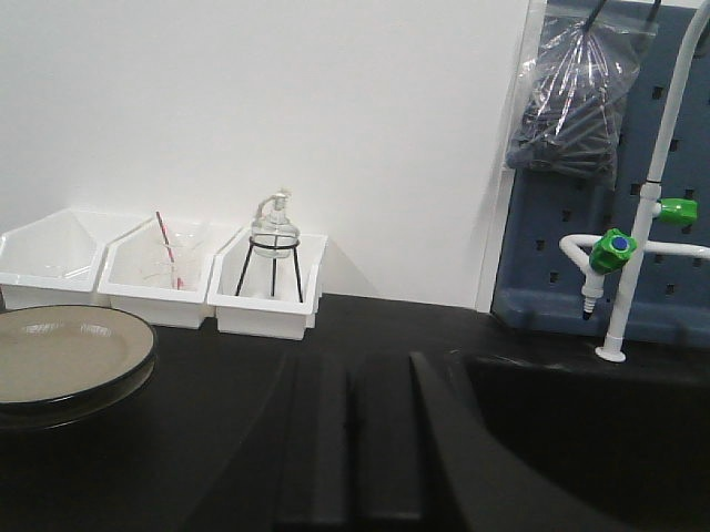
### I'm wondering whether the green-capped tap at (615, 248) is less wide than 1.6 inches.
No

